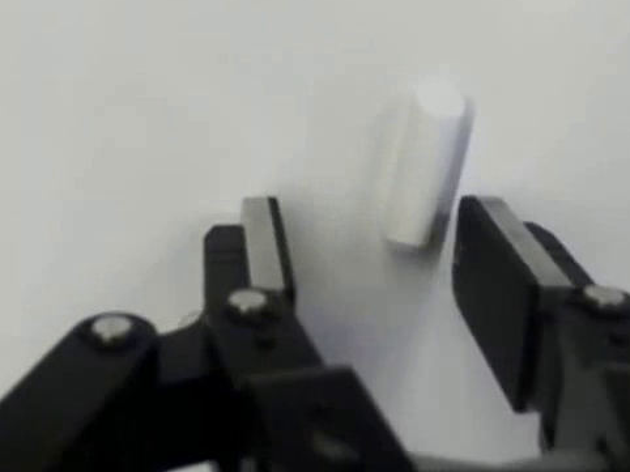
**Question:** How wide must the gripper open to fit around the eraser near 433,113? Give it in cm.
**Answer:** about 1.4 centimeters

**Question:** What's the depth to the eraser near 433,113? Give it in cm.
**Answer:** about 16.9 centimeters

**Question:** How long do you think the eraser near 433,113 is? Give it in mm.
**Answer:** about 33 millimeters

